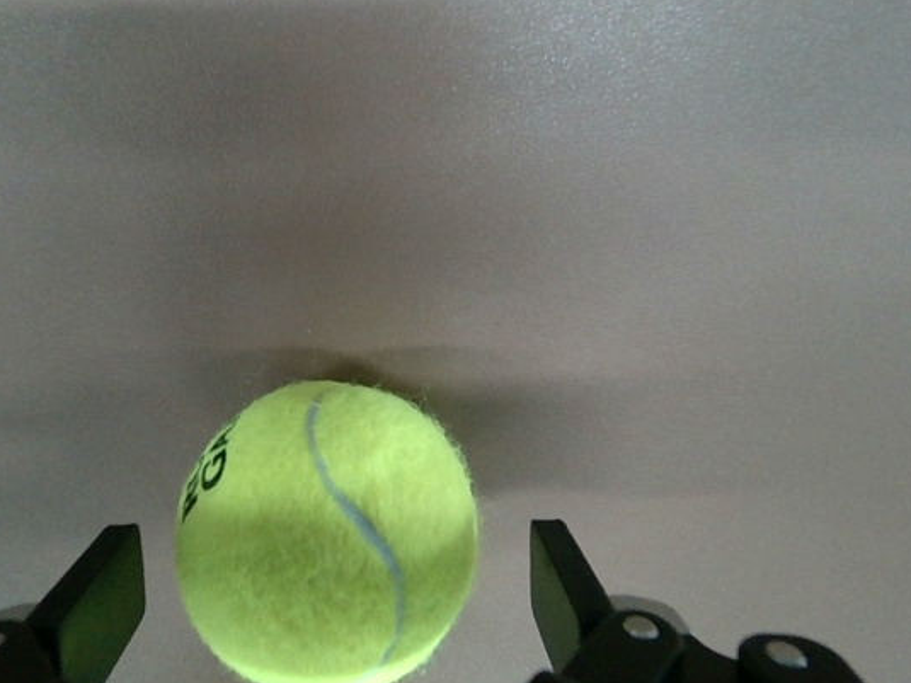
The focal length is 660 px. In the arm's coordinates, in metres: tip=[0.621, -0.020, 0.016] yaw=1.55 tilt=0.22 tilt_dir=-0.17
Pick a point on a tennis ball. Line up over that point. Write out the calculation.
Tennis ball: pixel (329, 516)
Where the gripper would land: (337, 533)
Gap right in the picture ~ 0.002 m
Gap up in the picture ~ 0.030 m
Picture right, in the arm's axes = (cos(yaw), sin(yaw)) = (cos(1.55), sin(1.55)) = (0.021, 1.000)
Picture up, in the arm's axes = (-sin(yaw), cos(yaw)) = (-1.000, 0.021)
Move = gap right * picture right + gap up * picture up = 0.002 * (0.021, 1.000) + 0.030 * (-1.000, 0.021) = (-0.030, 0.003) m
New position = tip + move = (0.621, -0.020) + (-0.030, 0.003) = (0.591, -0.017) m
Length of the move = sqrt((-0.030)**2 + 0.003**2) = 0.030 m
Lined up already (within 0.02 m)? 0.030 >= 0.02, so no
